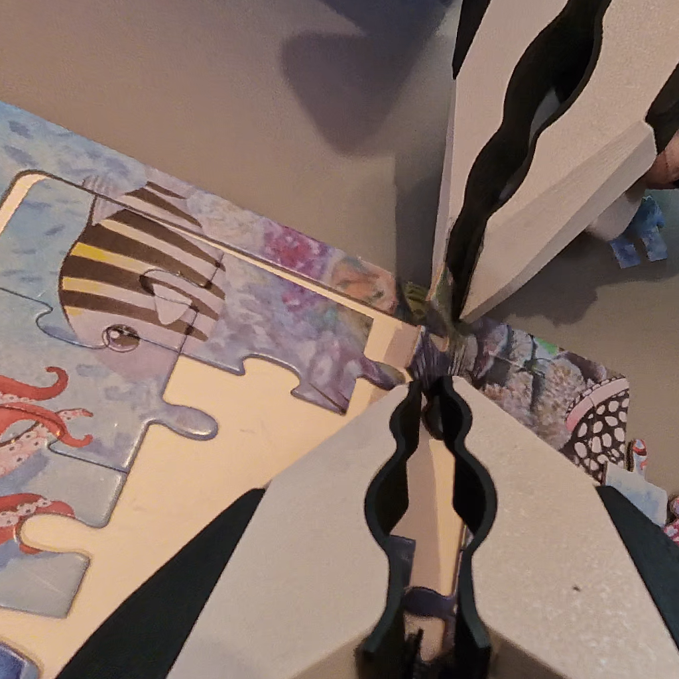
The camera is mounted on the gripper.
Work out how far the surface at column 92, row 103 is from the camera's viewpoint. [centimeters] No need to be exact. Answer in a sentence. Judging by eye, the surface at column 92, row 103 is 18 centimetres from the camera.
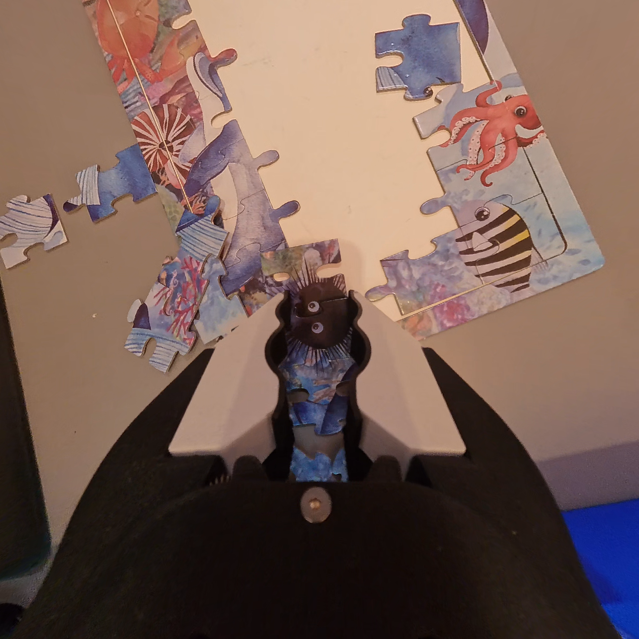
Work out how far the surface at column 489, row 298 is from the camera's viewpoint. [centimeters] No need to be exact. Answer in a sentence. Judging by eye, the surface at column 489, row 298 is 15 centimetres from the camera.
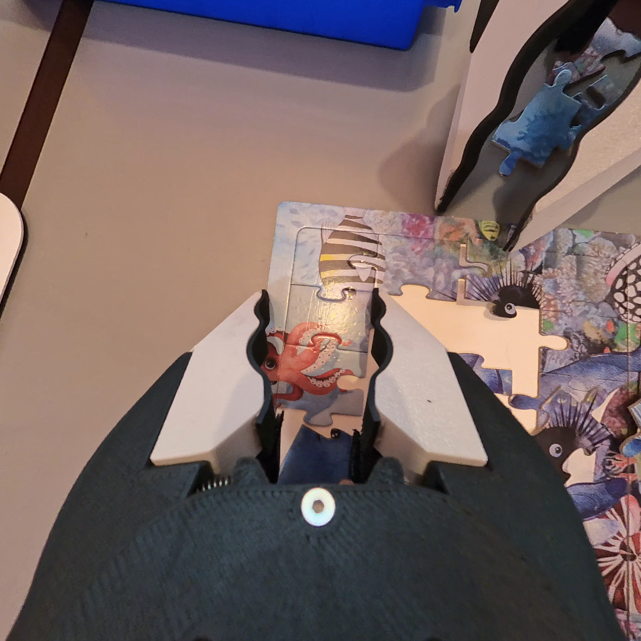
Work out how far the surface at column 532, row 228 is from the camera's viewpoint. [centimeters] No need to be exact. Answer in a sentence. Judging by eye, the surface at column 532, row 228 is 12 centimetres from the camera.
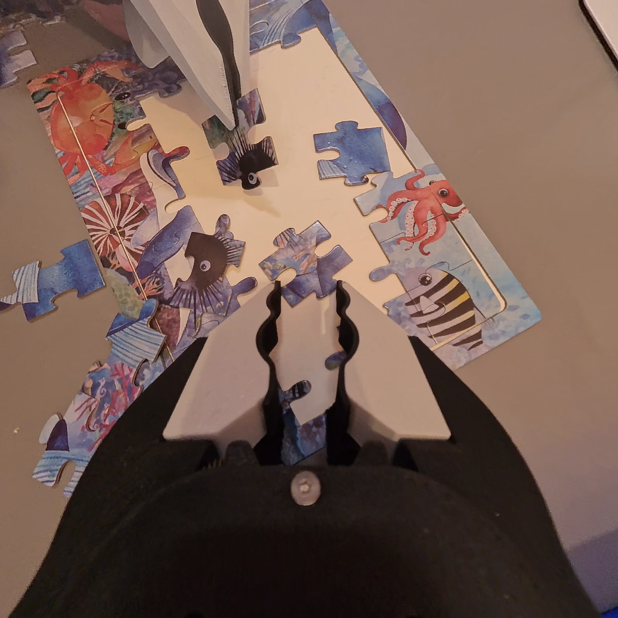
Work out how far the surface at column 473, row 228 is from the camera's viewpoint. [centimeters] No need to be exact. Answer in a sentence. Judging by eye, the surface at column 473, row 228 is 16 centimetres from the camera.
